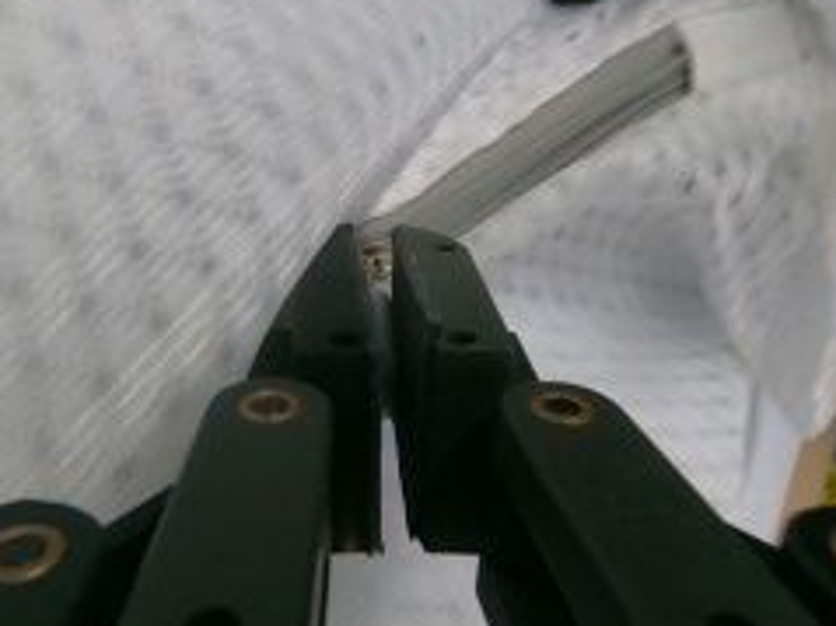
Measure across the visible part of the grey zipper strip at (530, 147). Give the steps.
True span ≈ 1.2 cm
Endpoints: (515, 124), (549, 177)
Span in pixels = √((549 − 515)² + (177 − 124)²) = 63 px
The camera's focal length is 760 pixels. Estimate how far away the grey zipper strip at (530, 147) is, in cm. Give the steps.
Distance from the camera = focal length × true span ÷ span in pixels = 760 × 1.2 ÷ 63 = 14.5 cm
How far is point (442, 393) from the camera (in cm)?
8.2
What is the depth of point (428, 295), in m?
0.092
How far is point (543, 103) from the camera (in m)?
0.151
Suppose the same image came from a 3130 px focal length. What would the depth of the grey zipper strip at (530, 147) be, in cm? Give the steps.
Distance from the camera = focal length × true span ÷ span in pixels = 3130 × 1.2 ÷ 63 = 59.6 cm
